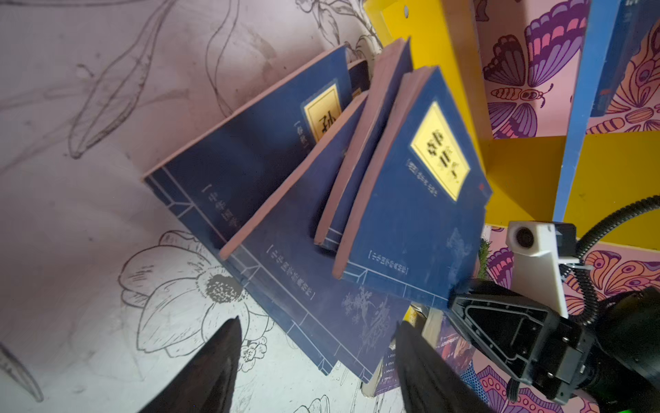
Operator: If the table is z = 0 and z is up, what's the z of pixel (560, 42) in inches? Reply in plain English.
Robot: Relative to the table, the height of pixel (560, 42) is 4.2 inches.
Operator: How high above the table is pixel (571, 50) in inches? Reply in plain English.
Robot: Measured up from the table, pixel (571, 50) is at 4.8 inches.
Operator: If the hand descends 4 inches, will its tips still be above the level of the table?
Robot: No
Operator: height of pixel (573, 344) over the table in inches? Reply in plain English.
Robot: Measured up from the table, pixel (573, 344) is at 6.0 inches.
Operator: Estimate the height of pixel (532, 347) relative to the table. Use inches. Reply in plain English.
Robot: Pixel (532, 347) is 5.1 inches above the table.
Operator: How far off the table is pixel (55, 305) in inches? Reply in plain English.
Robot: Pixel (55, 305) is 0.0 inches above the table.
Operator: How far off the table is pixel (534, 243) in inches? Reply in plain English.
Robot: Measured up from the table, pixel (534, 243) is at 4.7 inches.
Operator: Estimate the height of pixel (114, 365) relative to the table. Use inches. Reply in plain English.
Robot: Measured up from the table, pixel (114, 365) is at 0.0 inches.
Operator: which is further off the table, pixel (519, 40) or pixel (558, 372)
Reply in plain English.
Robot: The one that's higher is pixel (558, 372).
